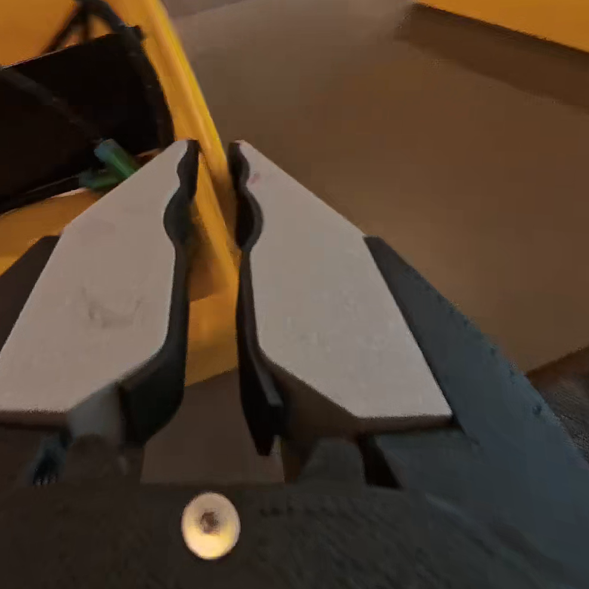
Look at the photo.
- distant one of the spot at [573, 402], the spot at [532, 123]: the spot at [573, 402]
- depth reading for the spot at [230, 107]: 29 centimeters
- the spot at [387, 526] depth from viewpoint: 6 centimeters
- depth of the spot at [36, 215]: 24 centimeters
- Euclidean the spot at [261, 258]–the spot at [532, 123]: 24 centimeters
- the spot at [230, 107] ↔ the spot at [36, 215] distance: 14 centimeters
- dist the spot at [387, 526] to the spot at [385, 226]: 19 centimeters
